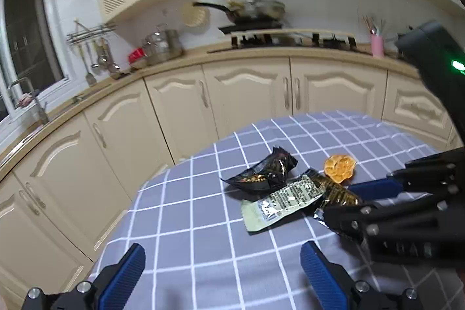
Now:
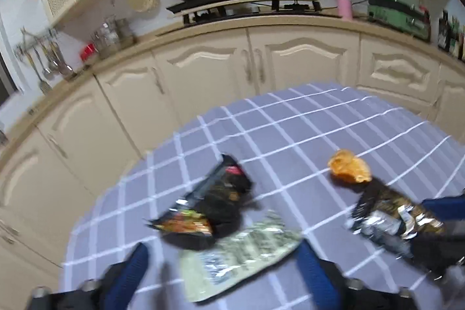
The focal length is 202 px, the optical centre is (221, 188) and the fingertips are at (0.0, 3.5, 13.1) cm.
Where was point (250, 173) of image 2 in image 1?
[296, 158]
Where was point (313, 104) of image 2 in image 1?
[339, 125]
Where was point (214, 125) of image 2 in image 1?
[266, 130]
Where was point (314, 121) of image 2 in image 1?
[339, 136]
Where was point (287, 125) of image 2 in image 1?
[318, 137]
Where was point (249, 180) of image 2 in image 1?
[296, 160]
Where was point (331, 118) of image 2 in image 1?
[351, 136]
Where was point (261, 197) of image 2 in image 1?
[297, 176]
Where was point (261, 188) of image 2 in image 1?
[298, 170]
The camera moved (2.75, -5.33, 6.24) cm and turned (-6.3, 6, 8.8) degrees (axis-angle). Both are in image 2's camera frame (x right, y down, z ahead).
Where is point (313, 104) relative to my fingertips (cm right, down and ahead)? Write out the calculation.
Match in image 1: (339, 125)
Lens distortion: too large to triangulate
Depth ≈ 21.0 cm
Right of the camera ≈ 11.1 cm
Down from the camera ≈ -10.3 cm
From the fingertips = (right, down, depth) - fingertips = (11.1, -10.3, 21.0) - (0.0, 3.5, 13.1) = (11.1, -13.8, 7.9) cm
If I closed now, would that point be between the fingertips? no
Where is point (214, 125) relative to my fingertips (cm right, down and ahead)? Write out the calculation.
Match in image 1: (266, 130)
Lens distortion: too large to triangulate
Depth ≈ 21.9 cm
Right of the camera ≈ -0.8 cm
Down from the camera ≈ -7.1 cm
From the fingertips = (right, down, depth) - fingertips = (-0.8, -7.1, 21.9) - (0.0, 3.5, 13.1) = (-0.8, -10.6, 8.8) cm
If I closed now, would that point be between the fingertips? no
